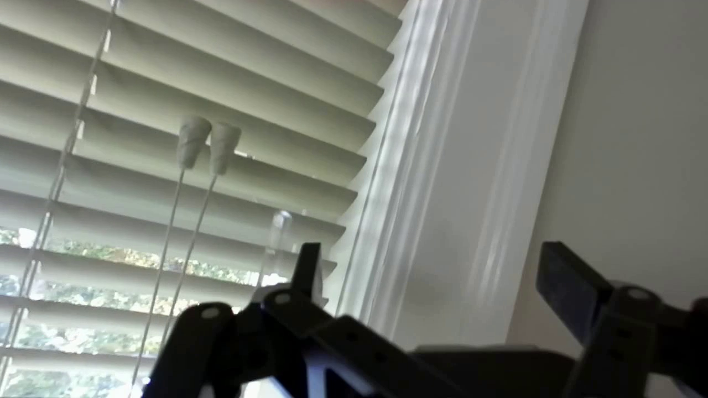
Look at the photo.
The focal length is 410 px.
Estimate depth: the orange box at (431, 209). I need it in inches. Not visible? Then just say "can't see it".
can't see it
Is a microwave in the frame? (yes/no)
no
